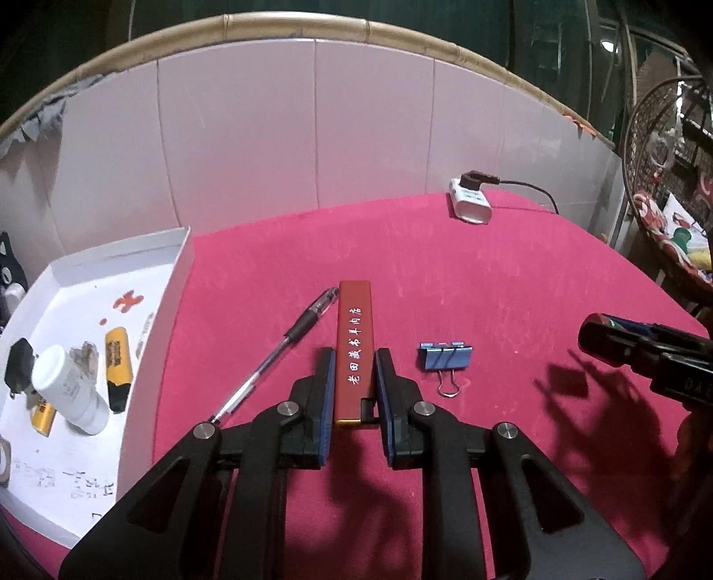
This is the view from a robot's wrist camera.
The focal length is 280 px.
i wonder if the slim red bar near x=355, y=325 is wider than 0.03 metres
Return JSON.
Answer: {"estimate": false}
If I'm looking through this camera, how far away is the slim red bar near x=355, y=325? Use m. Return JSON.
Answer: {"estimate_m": 0.122}
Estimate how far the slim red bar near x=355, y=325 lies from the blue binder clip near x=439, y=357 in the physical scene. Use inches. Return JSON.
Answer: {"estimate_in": 2.9}
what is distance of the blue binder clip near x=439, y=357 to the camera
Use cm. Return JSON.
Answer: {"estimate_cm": 16.4}
